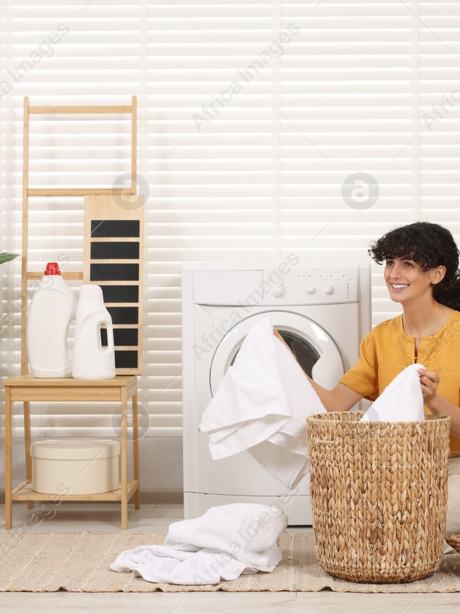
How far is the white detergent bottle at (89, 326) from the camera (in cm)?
271.1
